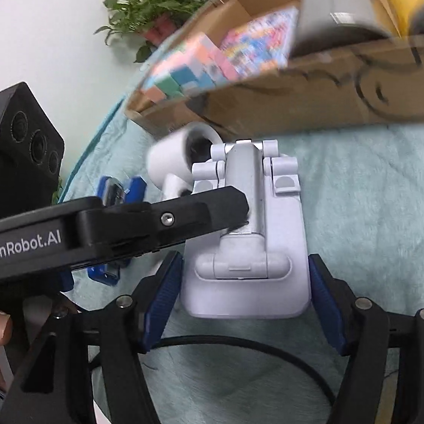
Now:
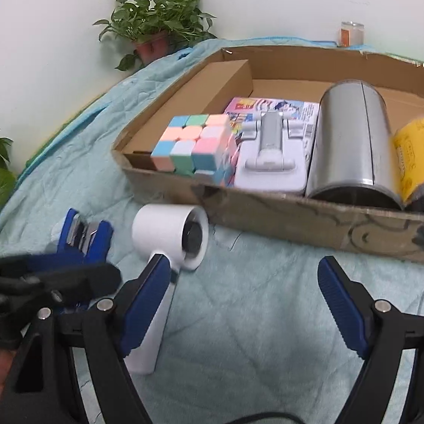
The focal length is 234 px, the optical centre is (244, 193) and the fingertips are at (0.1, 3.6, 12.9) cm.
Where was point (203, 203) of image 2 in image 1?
[207, 119]
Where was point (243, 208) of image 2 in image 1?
[240, 106]
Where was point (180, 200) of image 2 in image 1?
[184, 124]
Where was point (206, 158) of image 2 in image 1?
[184, 70]
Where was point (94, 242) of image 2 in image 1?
[127, 196]
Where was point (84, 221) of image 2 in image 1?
[118, 183]
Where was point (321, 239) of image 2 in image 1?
[337, 116]
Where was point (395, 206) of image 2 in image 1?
[386, 37]
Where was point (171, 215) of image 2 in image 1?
[175, 137]
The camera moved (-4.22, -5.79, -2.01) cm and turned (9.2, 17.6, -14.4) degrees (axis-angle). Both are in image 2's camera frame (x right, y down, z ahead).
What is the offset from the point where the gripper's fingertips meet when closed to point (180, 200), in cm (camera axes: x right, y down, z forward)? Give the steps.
Same point in image 1: (184, 124)
Lens distortion: small
With the camera's turn undone = (184, 124) rotated by (-9.2, -17.6, 14.4) degrees = (120, 134)
Disparity in y = 134 - 200 = -66 px
Pixels from centre = 134 - 193 = -59 px
Depth = (focal length * move down - pixels from centre * move ahead) / disparity = (234 * (-5.79) - (-59) * (-2.01)) / (-66) = (-1354.86 - 118.59) / (-66) = -1473.45 / (-66) = 22.3 cm
Right of the camera ~ -6.3 cm
Down from the camera ~ 0.7 cm
Offset = (right, down, depth) - fingertips = (-6.3, 0.7, 22.3) - (0.1, 3.6, 12.9) = (-6.4, -2.9, 9.4) cm
Would closing now pinch that exact spot? no
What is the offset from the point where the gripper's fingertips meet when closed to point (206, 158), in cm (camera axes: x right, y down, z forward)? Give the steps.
Same point in image 1: (184, 70)
Lens distortion: too large to triangulate
Depth by eye ~ 17.6 cm
Right of the camera = (x - centre x) * depth / focal length = (206 - 244) * 17.6 / 234 = -2.9 cm
Down from the camera = (y - centre y) * depth / focal length = (158 - 193) * 17.6 / 234 = -2.6 cm
Offset = (right, down, depth) - fingertips = (-2.9, -2.6, 17.6) - (0.1, 3.6, 12.9) = (-3.0, -6.2, 4.7) cm
Would closing now pinch that exact spot? no
